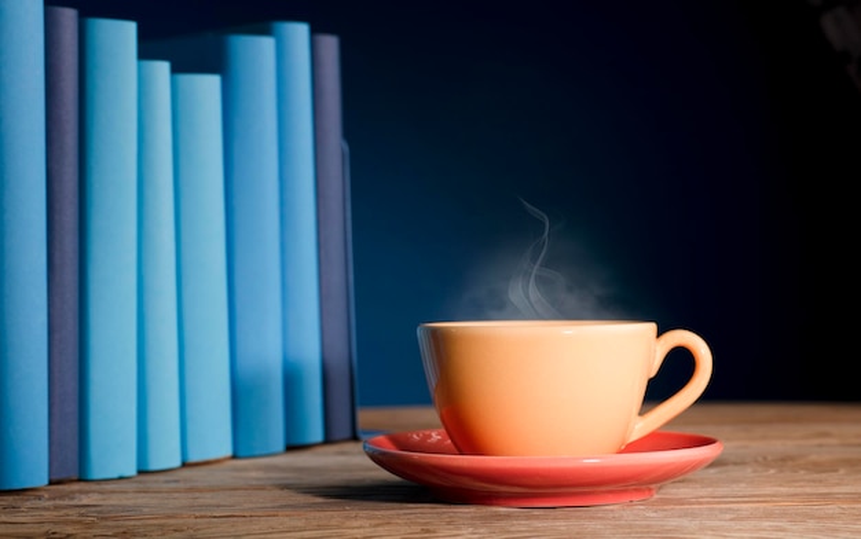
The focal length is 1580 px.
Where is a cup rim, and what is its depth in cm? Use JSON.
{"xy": [539, 322], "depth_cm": 72.5}
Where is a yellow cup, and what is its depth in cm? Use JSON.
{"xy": [553, 384], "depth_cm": 63.7}
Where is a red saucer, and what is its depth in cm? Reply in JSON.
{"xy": [542, 470], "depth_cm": 59.9}
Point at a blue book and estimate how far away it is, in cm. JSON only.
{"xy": [109, 249], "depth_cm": 74.8}
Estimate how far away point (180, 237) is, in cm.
79.9
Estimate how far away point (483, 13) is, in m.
1.175
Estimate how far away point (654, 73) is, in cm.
118.0
